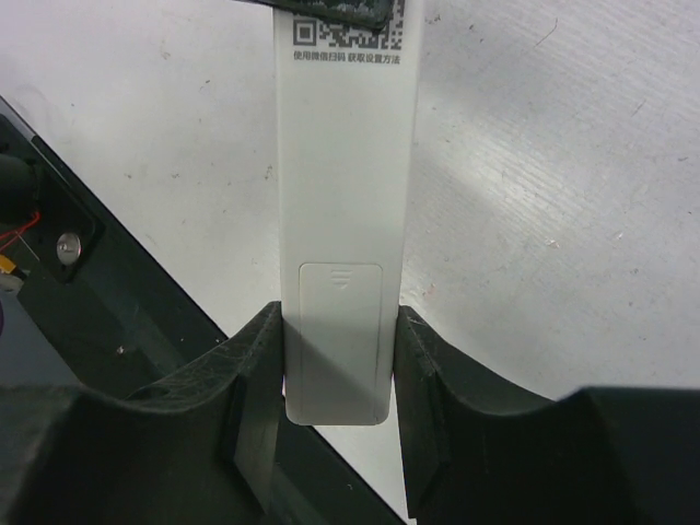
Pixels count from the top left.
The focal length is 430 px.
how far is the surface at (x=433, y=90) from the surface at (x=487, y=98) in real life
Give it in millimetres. They're about 35 millimetres apart.
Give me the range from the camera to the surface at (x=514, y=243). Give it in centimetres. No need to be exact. It's 26 centimetres away.
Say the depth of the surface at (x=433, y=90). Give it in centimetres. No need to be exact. The surface at (x=433, y=90) sits about 28 centimetres away.
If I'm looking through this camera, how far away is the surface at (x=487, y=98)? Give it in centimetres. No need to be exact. The depth is 26 centimetres.
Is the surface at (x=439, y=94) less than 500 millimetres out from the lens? yes
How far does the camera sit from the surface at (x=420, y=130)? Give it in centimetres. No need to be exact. Close to 28 centimetres.
